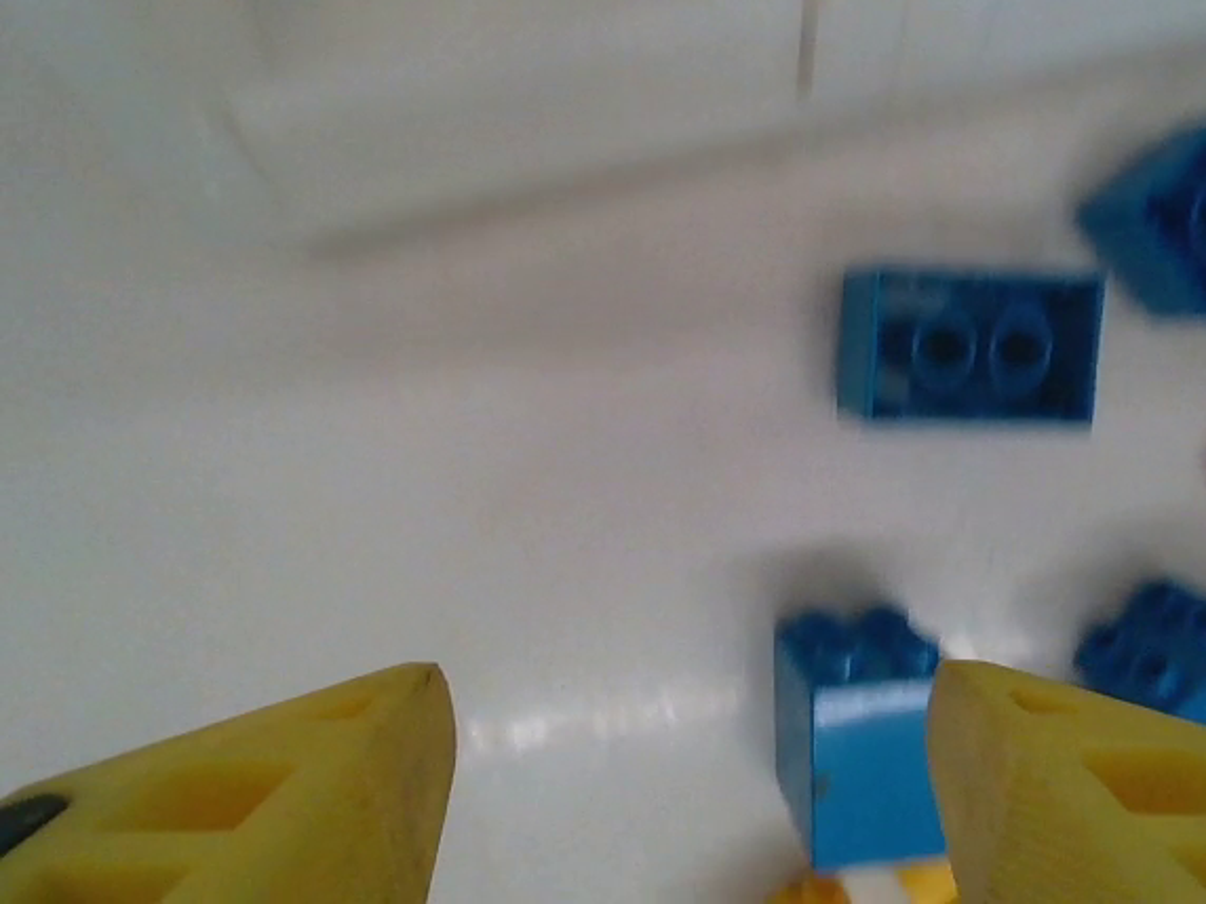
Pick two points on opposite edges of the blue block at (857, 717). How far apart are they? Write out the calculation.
Physical span ~ 4.6 cm
Endpoints: (855, 621), (861, 863)
Span in pixels = sqrt((861 - 855)**2 + (863 - 621)**2) = 242 px
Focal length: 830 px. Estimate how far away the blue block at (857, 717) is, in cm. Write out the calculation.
Distance from the camera = focal length * physical span / span in pixels = 830 * 4.6 / 242 = 15.8 cm
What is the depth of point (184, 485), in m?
0.170
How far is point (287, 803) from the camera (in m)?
0.063
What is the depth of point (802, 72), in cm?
13.9
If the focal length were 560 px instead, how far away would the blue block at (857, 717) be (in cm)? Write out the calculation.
Distance from the camera = focal length * physical span / span in pixels = 560 * 4.6 / 242 = 10.6 cm
